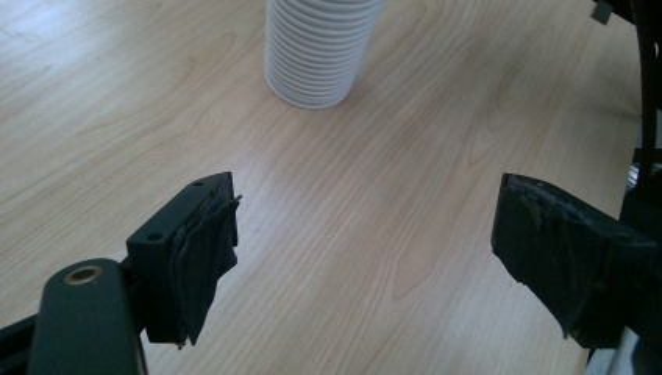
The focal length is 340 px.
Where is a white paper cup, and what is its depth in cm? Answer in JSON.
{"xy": [317, 28], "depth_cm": 19.9}
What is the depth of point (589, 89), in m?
0.347
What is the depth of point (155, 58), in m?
0.254
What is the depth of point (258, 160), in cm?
23.4
